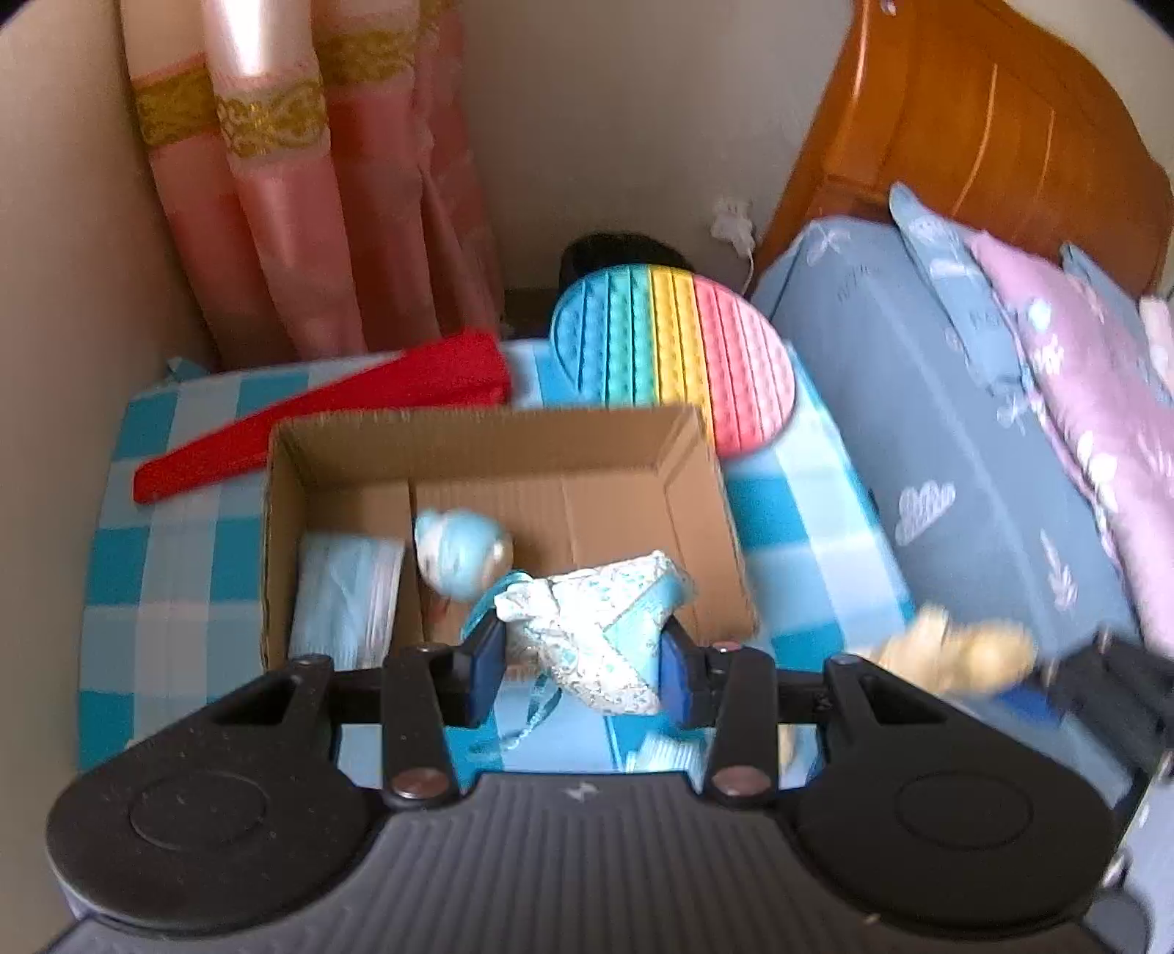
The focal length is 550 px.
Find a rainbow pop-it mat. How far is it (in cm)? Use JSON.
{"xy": [676, 354], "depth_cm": 39.7}
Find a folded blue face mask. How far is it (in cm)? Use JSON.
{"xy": [346, 596], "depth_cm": 24.5}
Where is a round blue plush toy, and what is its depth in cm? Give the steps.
Pixel: (457, 552)
Opposite edges: (417, 555), (511, 557)
Size in the image = √((511 - 417)² + (557 - 555)²) = 94 px
Physical size ≈ 4.8 cm
Distance = focal length · physical size / size in the image = 550 · 4.8 / 94 = 28.1 cm
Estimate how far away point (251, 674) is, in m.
0.250
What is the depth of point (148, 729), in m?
0.218
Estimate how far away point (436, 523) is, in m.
0.266
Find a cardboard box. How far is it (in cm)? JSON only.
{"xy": [682, 471], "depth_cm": 31.4}
